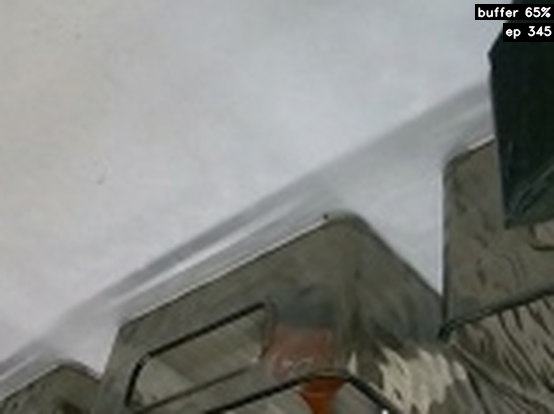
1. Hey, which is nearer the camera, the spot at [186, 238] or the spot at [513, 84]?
The spot at [513, 84].
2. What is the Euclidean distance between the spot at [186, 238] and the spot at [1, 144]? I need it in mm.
84mm.
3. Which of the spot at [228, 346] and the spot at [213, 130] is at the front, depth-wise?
The spot at [213, 130].
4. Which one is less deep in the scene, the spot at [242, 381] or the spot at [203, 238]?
The spot at [242, 381].
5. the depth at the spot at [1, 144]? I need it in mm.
300mm.
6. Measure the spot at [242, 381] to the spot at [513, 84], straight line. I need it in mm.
203mm.
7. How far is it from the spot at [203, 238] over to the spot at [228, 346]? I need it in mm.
72mm.
